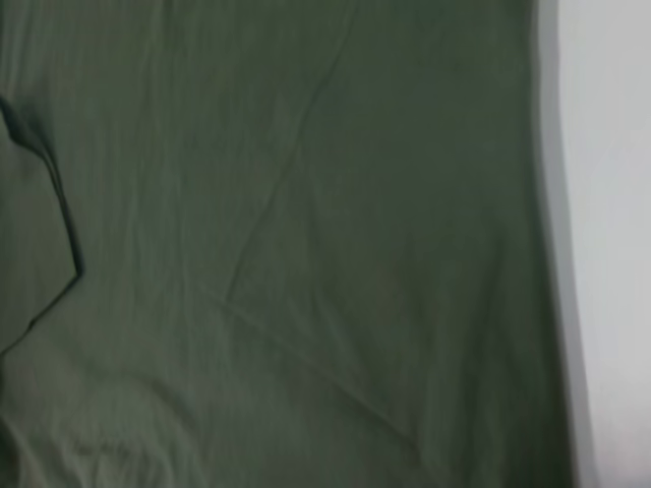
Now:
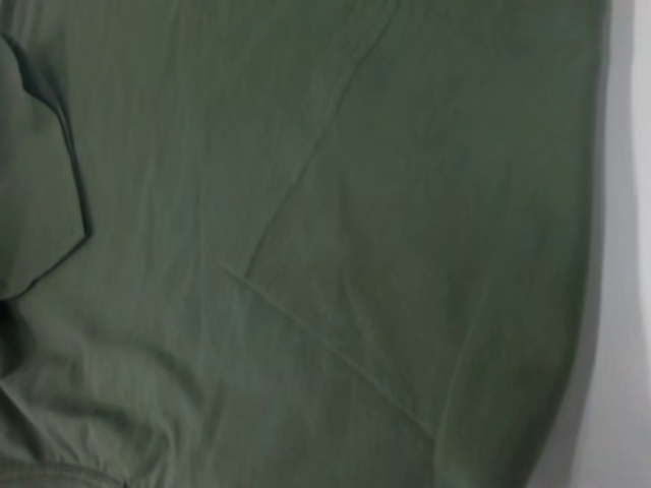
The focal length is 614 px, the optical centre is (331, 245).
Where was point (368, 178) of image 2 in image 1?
[333, 195]
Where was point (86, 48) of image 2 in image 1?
[67, 95]
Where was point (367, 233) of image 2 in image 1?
[336, 248]
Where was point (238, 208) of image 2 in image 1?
[216, 235]
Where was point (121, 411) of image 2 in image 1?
[121, 443]
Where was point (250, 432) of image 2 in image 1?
[241, 452]
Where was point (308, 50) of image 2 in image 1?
[269, 78]
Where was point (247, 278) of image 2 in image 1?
[229, 301]
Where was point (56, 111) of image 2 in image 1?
[43, 157]
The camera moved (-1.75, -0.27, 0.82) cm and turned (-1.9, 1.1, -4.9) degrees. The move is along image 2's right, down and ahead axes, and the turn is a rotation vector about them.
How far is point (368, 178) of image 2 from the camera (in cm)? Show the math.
In image 1: (333, 195)
Lens distortion: small
With the camera's turn undone = (333, 195) rotated by (1.9, -1.1, 4.9) degrees = (326, 174)
Disparity in x = 326 - 368 = -42 px
Pixels from centre = 326 - 331 = -5 px
Depth = (focal length * move right - pixels from centre * move ahead) / disparity = (614 * (-1.75) - (-5) * 0.82) / (-42) = (-1074.5 - (-4.1)) / (-42) = -1070.4 / (-42) = 25.5 cm
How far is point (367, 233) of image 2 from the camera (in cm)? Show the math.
In image 1: (336, 248)
Lens distortion: small
With the camera's turn undone = (336, 248) rotated by (1.9, -1.1, 4.9) degrees = (325, 228)
Disparity in x = 325 - 367 = -42 px
Pixels from centre = 325 - 331 = -6 px
Depth = (focal length * move right - pixels from centre * move ahead) / disparity = (614 * (-1.75) - (-6) * 0.82) / (-42) = (-1074.5 - (-4.92)) / (-42) = -1069.58 / (-42) = 25.5 cm
